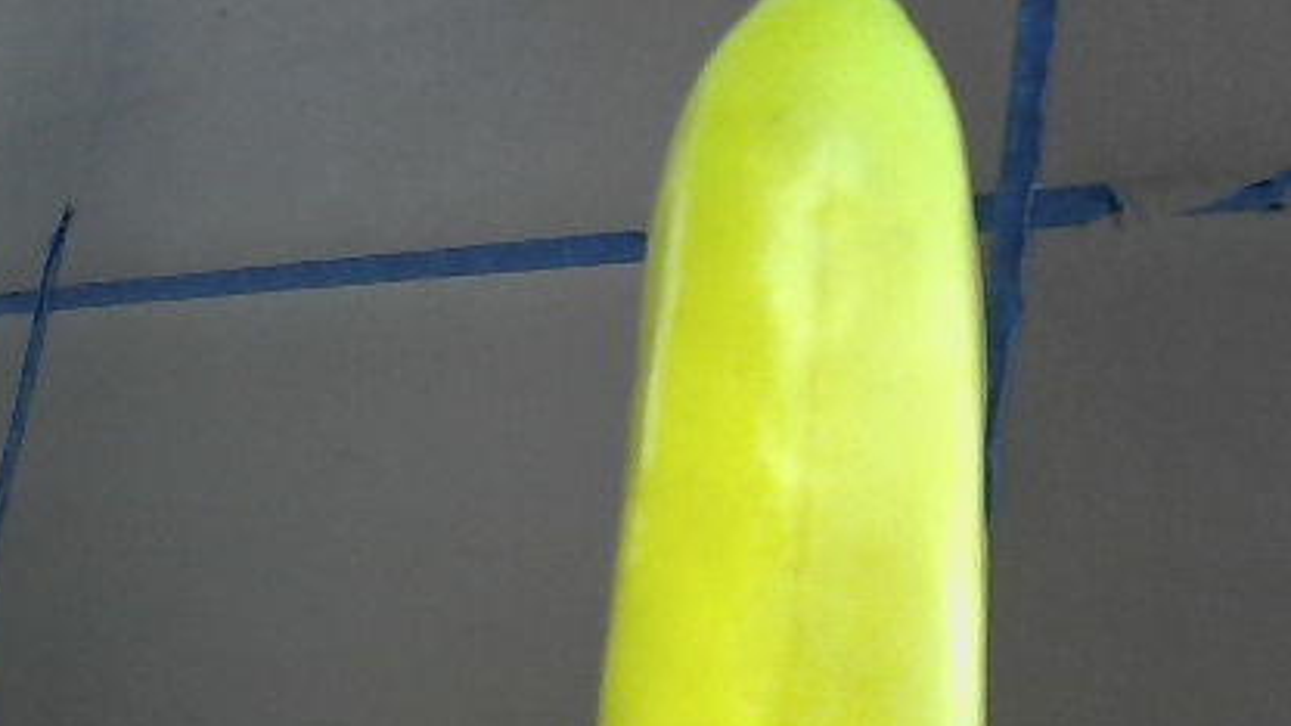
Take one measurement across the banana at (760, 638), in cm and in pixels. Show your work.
Physical size ≈ 2.9 cm
Endpoints: (613, 632), (981, 648)
Size in the image = √((981 - 613)² + (648 - 632)²) = 368 px
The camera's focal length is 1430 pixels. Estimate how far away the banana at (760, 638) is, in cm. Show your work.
Depth = focal length · physical size / size in the image = 1430 · 2.9 / 368 = 11.3 cm
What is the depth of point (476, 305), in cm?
44.3
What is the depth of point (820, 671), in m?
0.110
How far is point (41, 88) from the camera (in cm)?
61.8
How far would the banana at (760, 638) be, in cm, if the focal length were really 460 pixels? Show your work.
Depth = focal length · physical size / size in the image = 460 · 2.9 / 368 = 3.6 cm
